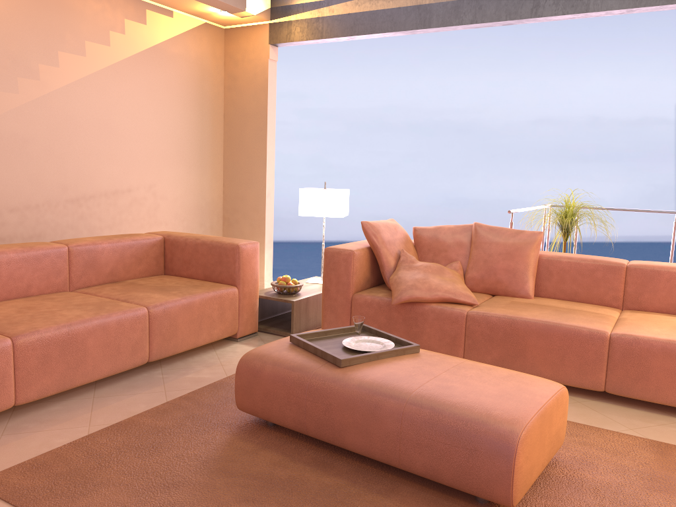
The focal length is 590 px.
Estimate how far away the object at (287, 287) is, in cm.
424.0
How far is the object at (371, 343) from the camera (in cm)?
267.5
